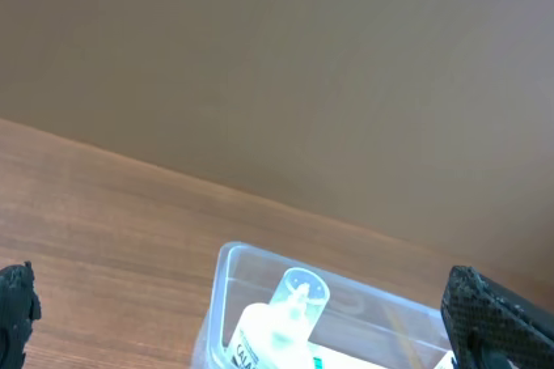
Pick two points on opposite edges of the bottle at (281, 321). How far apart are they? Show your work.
Physical size ≈ 4.7 cm
Edges: (242, 313), (313, 328)
Size in the image = √((313 - 242)² + (328 - 313)²) = 73 px
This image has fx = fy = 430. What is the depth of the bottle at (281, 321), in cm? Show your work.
Depth = focal length × physical size / size in the image = 430 × 4.7 / 73 = 27.7 cm
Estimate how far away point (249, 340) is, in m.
0.256
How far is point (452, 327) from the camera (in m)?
0.091
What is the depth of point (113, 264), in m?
0.415
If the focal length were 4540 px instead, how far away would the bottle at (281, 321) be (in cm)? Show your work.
Depth = focal length × physical size / size in the image = 4540 × 4.7 / 73 = 292.3 cm
